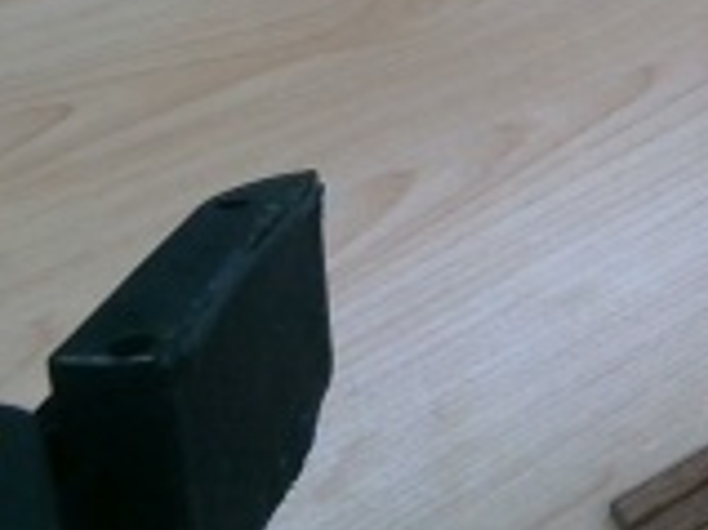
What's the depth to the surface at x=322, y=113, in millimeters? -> About 270mm
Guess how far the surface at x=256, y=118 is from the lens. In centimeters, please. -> About 26.9cm
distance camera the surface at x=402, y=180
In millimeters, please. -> About 257mm
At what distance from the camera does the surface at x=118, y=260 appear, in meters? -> About 0.246m
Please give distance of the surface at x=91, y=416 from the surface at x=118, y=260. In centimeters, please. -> About 17.5cm
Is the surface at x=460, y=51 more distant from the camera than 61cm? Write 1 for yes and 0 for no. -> 0
